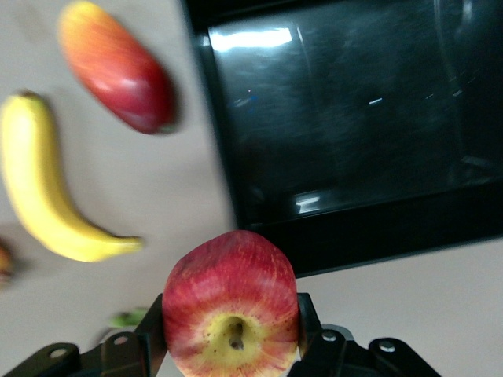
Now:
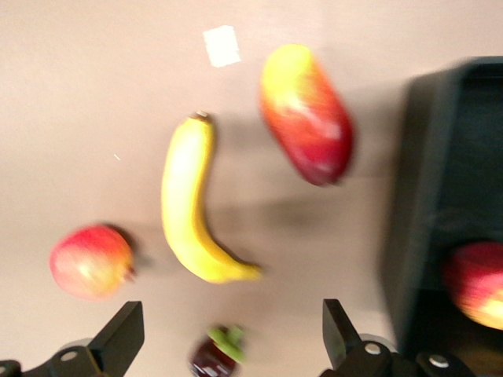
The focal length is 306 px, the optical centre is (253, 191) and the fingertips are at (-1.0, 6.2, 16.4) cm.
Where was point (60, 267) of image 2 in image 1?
out of view
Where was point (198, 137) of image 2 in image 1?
[26, 114]
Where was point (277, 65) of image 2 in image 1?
[68, 23]
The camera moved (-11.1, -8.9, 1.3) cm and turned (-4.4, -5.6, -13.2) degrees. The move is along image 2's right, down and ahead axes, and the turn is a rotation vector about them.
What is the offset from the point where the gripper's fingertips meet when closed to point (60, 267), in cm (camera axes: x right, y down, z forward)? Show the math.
Same point in image 1: out of view, so can't triangulate
Depth by eye ~ 30.8 cm
Right of the camera ~ -19.8 cm
Down from the camera ~ 7.7 cm
From the fingertips = (right, down, depth) - fingertips = (-19.8, 7.7, 30.8) - (-1.0, 6.2, 16.4) = (-18.8, 1.5, 14.4) cm
Is that point where the fingertips would close? no
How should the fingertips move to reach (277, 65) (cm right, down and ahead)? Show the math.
Same point in image 1: (68, 23)
Lens distortion: small
Without the rotation = (68, 23) rotated by (4.4, 5.6, 13.2) degrees = (143, -35)
Disparity in x = 143 - 277 = -134 px
Pixels from centre = 143 - 253 = -110 px
Depth = (focal length * move right - pixels from centre * move ahead) / disparity = (306 * (-11.1) - (-110) * 1.3) / (-134) = (-3396.6 - (-143)) / (-134) = -3253.6 / (-134) = 24.3 cm
Right of the camera = (x - centre x) * depth / focal length = (277 - 253) * 24.3 / 306 = 1.9 cm
Down from the camera = (y - centre y) * depth / focal length = (65 - 191) * 24.3 / 306 = -10.0 cm
From the fingertips = (right, down, depth) - fingertips = (1.9, -10.0, 24.3) - (-1.0, 6.2, 16.4) = (2.9, -16.2, 7.9) cm
Is that point where the fingertips would close? no
